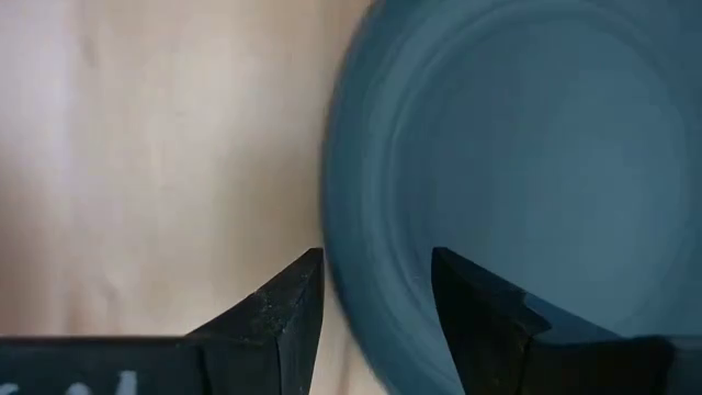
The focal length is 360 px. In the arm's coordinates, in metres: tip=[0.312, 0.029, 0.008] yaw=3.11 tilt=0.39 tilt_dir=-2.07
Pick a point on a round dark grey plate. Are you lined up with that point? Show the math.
Round dark grey plate: pixel (527, 165)
Going straight down, the gripper lands at: (368, 251)
Error right in the picture ≈ 0.063 m
Error up in the picture ≈ 0.031 m
Picture right, in the arm's axes = (cos(yaw), sin(yaw)) = (cos(3.11), sin(3.11)) = (-1.000, 0.032)
Picture up, in the arm's axes = (-sin(yaw), cos(yaw)) = (-0.032, -1.000)
Move = error right * picture right + error up * picture up = 0.063 * (-1.000, 0.032) + 0.031 * (-0.032, -1.000) = (-0.064, -0.029) m
New position = tip + move = (0.312, 0.029) + (-0.064, -0.029) = (0.248, 0.000) m
Distance to move = sqrt((-0.064)^2 + (-0.029)^2) = 0.070 m
Lined up (within 0.02 m)? 0.070 >= 0.02, so no
